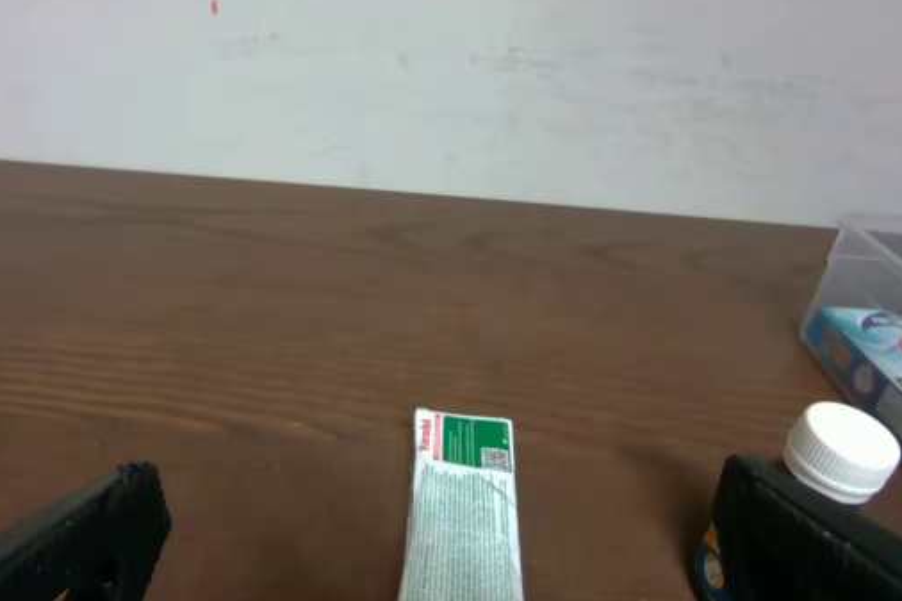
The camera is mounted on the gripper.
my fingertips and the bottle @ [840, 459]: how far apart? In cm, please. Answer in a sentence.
The distance separating the bottle @ [840, 459] from the fingertips is 17.2 centimeters.
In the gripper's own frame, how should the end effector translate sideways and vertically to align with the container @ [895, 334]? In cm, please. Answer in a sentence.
To center the container @ [895, 334] on the tool axis, the gripper moves 29.2 centimeters to the right and 11.4 centimeters down.
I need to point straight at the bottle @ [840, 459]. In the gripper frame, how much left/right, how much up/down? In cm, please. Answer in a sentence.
The in-plane displacement from the gripper axis to the bottle @ [840, 459] amounts to 13.9 centimeters to the right and 6.6 centimeters down.
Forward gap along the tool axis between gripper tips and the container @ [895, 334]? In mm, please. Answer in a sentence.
In the pointing direction, the distance still to close between the jaws and the container @ [895, 334] is 238 millimeters.
